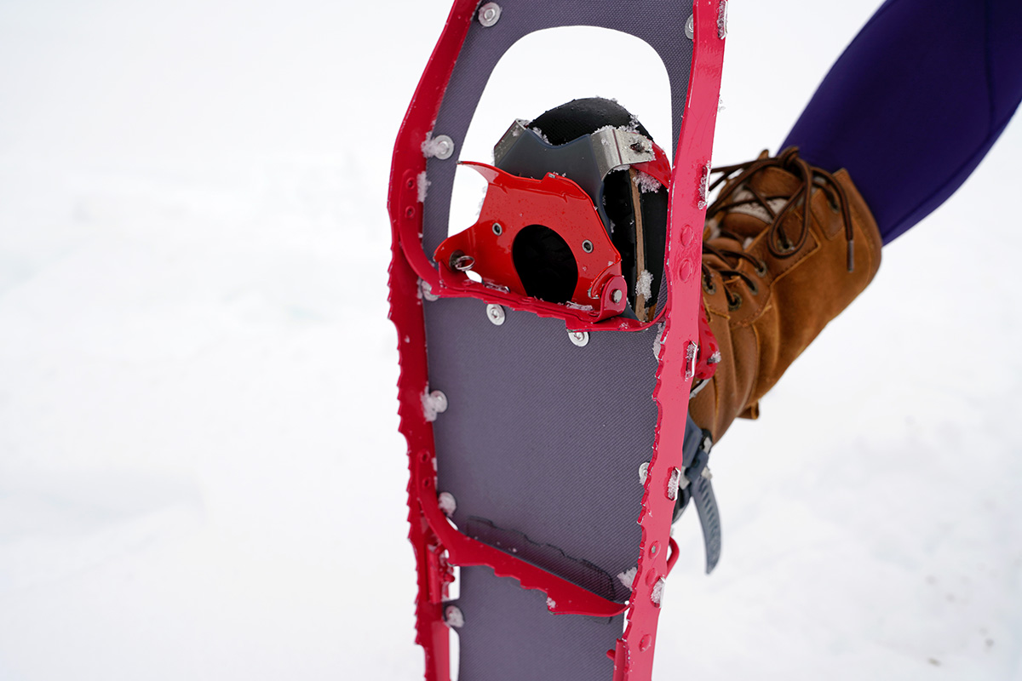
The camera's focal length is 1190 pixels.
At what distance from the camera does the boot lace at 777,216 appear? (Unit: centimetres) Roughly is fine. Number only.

91

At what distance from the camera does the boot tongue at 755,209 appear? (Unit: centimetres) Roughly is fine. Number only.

93

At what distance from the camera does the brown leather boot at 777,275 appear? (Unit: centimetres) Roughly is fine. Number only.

91

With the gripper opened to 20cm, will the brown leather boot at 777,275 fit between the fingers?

Yes.

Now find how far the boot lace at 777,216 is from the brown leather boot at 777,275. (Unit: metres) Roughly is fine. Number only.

0.04

